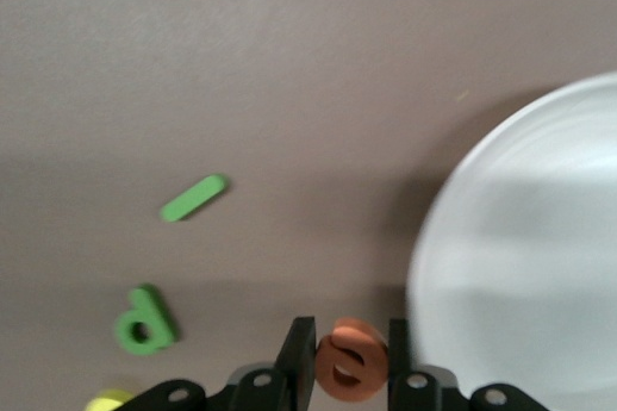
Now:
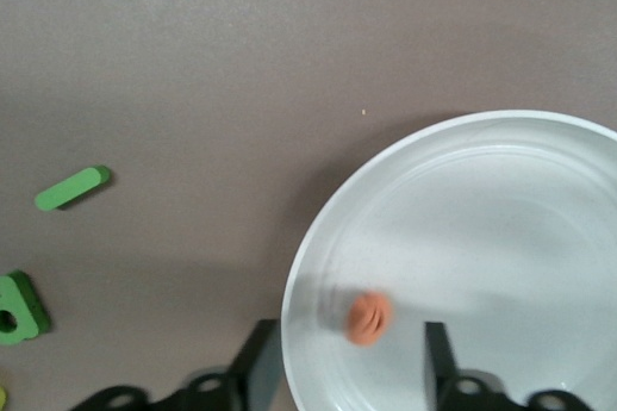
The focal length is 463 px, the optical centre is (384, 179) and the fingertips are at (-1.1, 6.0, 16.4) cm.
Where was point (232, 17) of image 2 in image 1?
[332, 17]
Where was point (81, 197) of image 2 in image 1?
[202, 206]
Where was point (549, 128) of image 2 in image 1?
out of view
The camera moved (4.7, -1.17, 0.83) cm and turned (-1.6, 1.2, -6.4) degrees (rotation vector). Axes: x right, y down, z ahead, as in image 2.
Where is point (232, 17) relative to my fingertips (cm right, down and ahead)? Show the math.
In image 1: (332, 17)
Lens distortion: small
Without the rotation = (332, 17) rotated by (1.6, -1.2, 6.4) degrees = (341, -3)
Parallax in x = 341 - 232 = 109 px
Pixels from centre = 341 - 384 = -43 px
Depth = (focal length · move right - pixels from centre · move ahead) / parallax = (463 · 4.7 - (-43) · 0.83) / 109 = (2176.1 - (-35.69)) / 109 = 2211.79 / 109 = 20.3 cm
Right of the camera = (x - centre x) · depth / focal length = (232 - 384) · 20.3 / 463 = -6.7 cm
Down from the camera = (y - centre y) · depth / focal length = (17 - 179) · 20.3 / 463 = -7.1 cm
From the fingertips = (right, down, depth) - fingertips = (-6.7, -7.1, 20.3) - (-1.1, 6.0, 16.4) = (-5.6, -13.1, 3.9) cm
Between the fingers? no
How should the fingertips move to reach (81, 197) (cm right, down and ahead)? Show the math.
In image 1: (202, 206)
Lens distortion: small
Without the rotation = (202, 206) rotated by (1.6, -1.2, 6.4) degrees = (190, 172)
Parallax in x = 190 - 81 = 109 px
Pixels from centre = 190 - 384 = -194 px
Depth = (focal length · move right - pixels from centre · move ahead) / parallax = (463 · 4.7 - (-194) · 0.83) / 109 = (2176.1 - (-161.02)) / 109 = 2337.12 / 109 = 21.4 cm
Right of the camera = (x - centre x) · depth / focal length = (81 - 384) · 21.4 / 463 = -14.0 cm
Down from the camera = (y - centre y) · depth / focal length = (197 - 179) · 21.4 / 463 = 0.8 cm
From the fingertips = (right, down, depth) - fingertips = (-14.0, 0.8, 21.4) - (-1.1, 6.0, 16.4) = (-12.9, -5.2, 5.0) cm
Between the fingers? no
